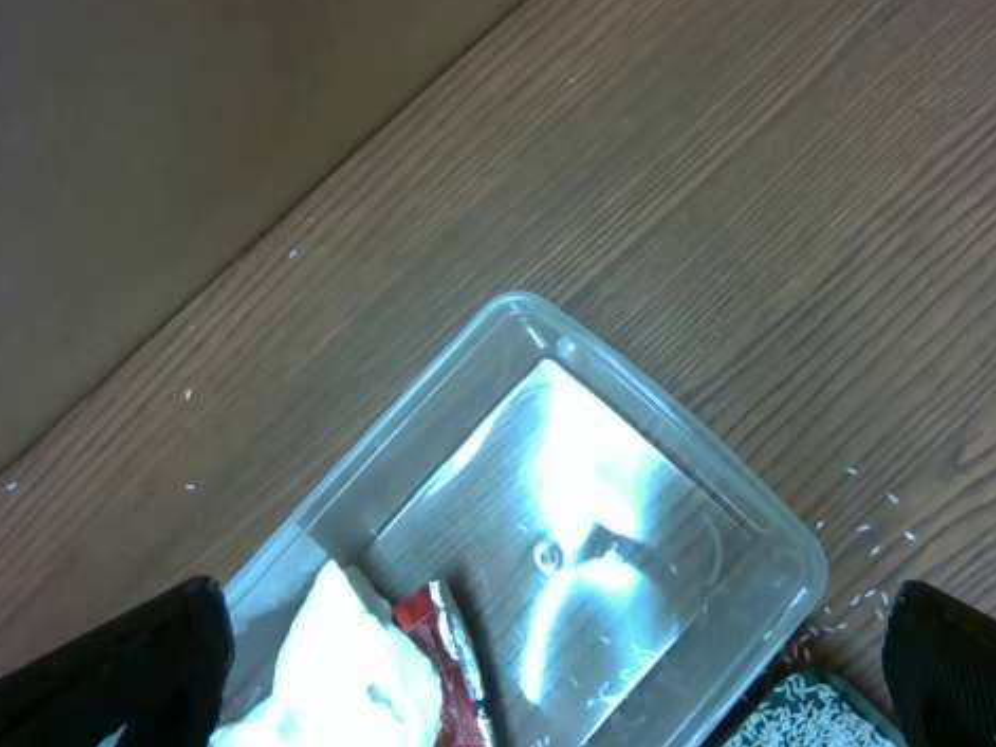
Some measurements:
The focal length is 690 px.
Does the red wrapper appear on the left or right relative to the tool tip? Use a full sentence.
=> Relative to the end effector, the red wrapper falls on the left.
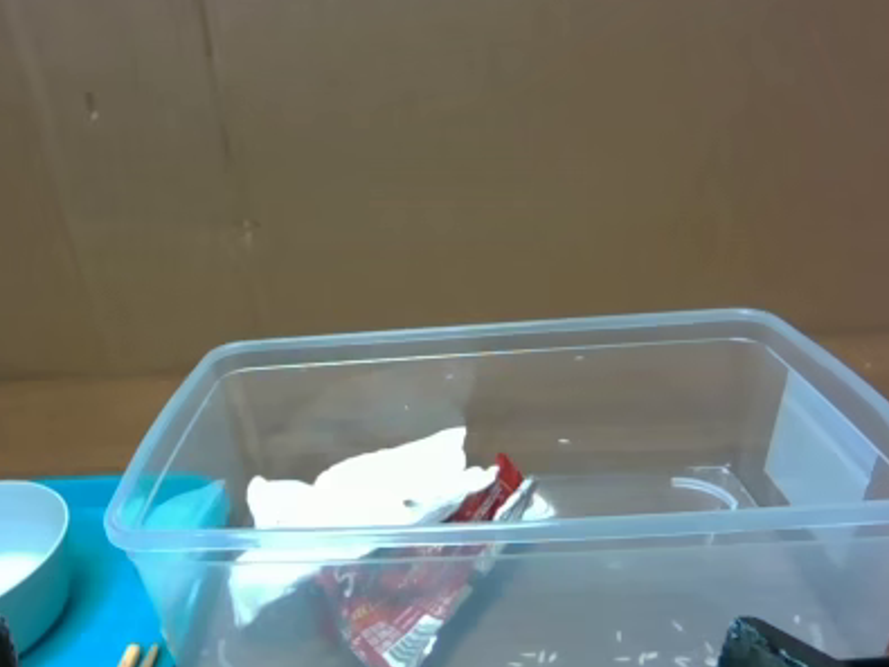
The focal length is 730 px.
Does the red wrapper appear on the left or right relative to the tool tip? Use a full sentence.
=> Relative to the end effector, the red wrapper falls on the right.
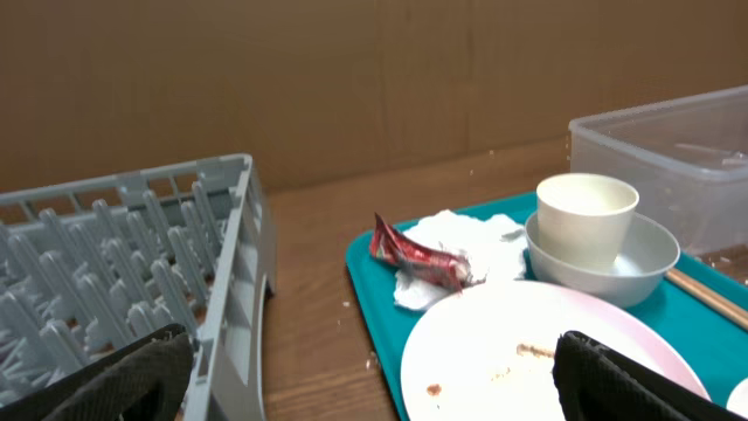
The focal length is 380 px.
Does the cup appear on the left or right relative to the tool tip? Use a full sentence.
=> Relative to the end effector, the cup falls on the right.
